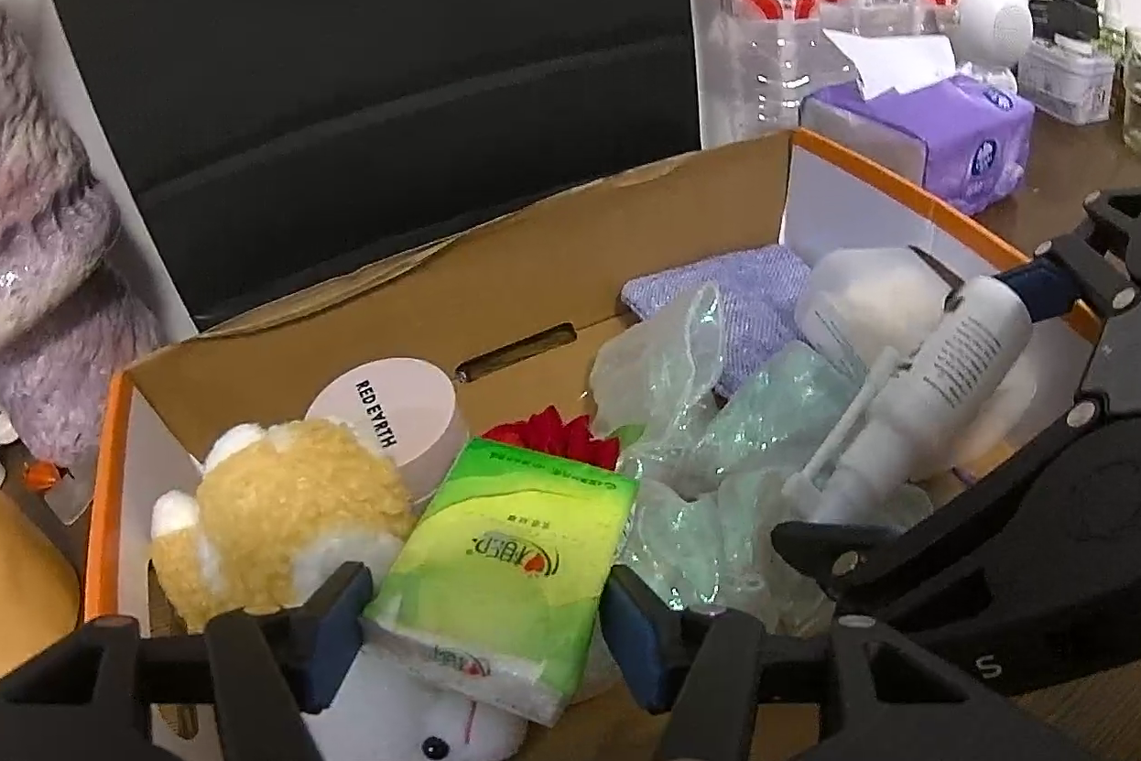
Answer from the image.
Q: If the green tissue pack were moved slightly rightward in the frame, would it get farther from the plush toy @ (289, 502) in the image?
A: yes
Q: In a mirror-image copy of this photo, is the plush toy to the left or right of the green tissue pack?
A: right
